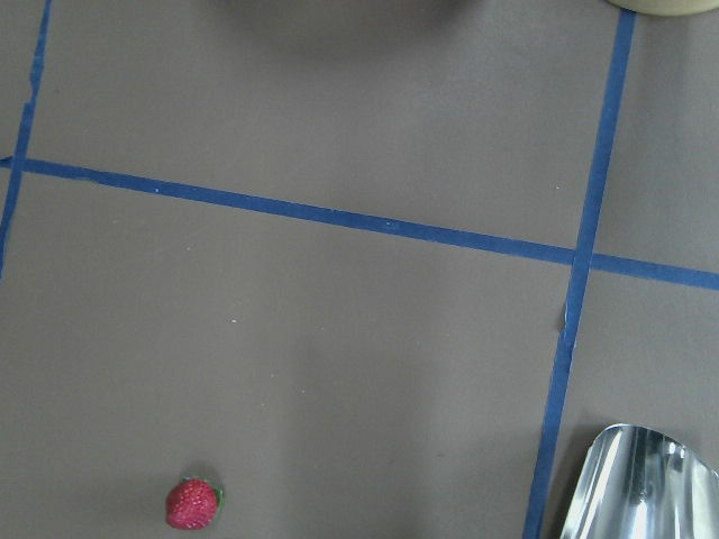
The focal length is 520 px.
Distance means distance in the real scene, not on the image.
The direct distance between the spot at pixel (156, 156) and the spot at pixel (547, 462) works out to 32.9 cm.
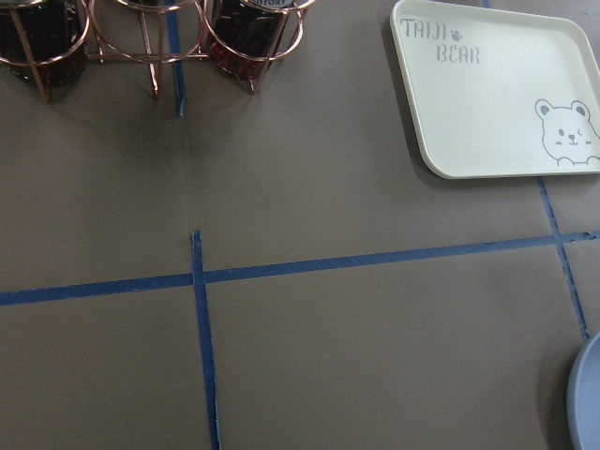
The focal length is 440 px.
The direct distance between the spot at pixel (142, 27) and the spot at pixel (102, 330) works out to 26.8 cm.
